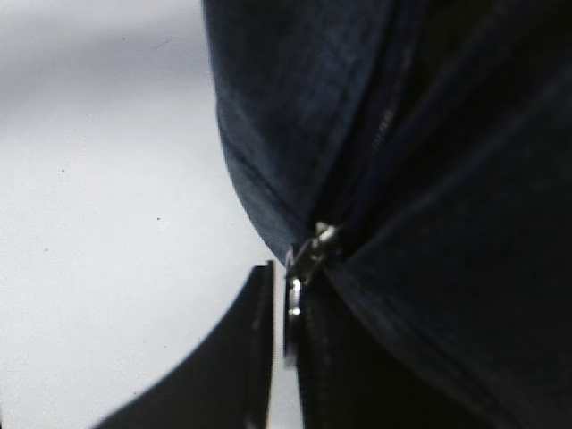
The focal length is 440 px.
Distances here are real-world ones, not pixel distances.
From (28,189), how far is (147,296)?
77 millimetres

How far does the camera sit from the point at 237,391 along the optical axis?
0.211 feet

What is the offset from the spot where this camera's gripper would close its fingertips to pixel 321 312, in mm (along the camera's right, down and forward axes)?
(8, -2, -31)

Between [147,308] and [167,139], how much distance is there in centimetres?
8.2

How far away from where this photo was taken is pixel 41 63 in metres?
0.234

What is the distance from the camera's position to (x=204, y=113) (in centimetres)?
22.0

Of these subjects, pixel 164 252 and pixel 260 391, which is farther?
pixel 164 252

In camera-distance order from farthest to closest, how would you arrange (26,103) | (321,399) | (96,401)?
1. (26,103)
2. (96,401)
3. (321,399)

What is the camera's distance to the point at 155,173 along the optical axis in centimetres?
20.5

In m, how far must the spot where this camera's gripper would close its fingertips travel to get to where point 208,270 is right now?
0.068

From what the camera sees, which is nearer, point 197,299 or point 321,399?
point 321,399

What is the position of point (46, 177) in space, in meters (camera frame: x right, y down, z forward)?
(-0.110, -0.010, 0.202)

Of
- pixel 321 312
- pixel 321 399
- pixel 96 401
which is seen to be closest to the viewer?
pixel 321 399

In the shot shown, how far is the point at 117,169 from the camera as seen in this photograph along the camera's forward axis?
0.670 ft

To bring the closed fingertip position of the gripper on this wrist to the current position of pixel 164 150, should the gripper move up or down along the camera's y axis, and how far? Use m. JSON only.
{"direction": "up", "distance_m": 0.048}

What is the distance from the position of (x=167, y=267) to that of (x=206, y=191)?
0.126ft

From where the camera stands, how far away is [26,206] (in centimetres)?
19.5

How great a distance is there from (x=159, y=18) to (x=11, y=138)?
101 millimetres

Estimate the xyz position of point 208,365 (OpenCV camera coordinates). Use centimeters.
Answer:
(-1.3, 2.7, 7.2)

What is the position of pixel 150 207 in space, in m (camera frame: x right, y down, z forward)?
(-0.061, 0.004, 0.196)

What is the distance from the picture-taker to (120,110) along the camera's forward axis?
0.720ft

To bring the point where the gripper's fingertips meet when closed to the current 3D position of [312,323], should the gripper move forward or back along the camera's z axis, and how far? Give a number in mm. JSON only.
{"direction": "back", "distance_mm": 35}

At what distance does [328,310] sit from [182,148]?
14.3 cm

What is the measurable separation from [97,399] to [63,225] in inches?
2.90

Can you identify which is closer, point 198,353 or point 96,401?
point 198,353

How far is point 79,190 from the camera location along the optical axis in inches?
7.83

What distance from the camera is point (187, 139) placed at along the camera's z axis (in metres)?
0.214
